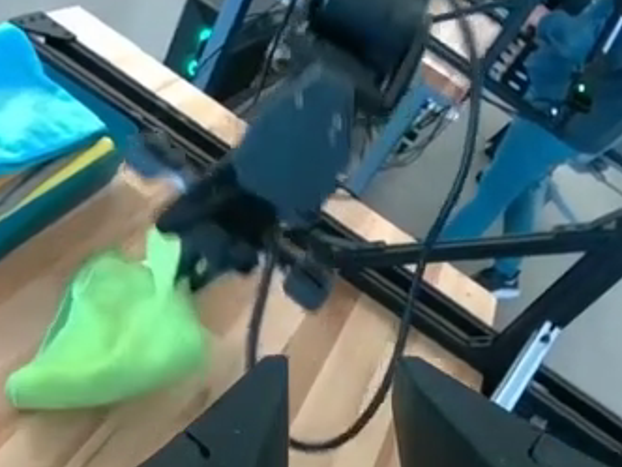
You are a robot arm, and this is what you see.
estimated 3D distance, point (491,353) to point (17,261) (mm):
524
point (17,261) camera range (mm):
539
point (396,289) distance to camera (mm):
762
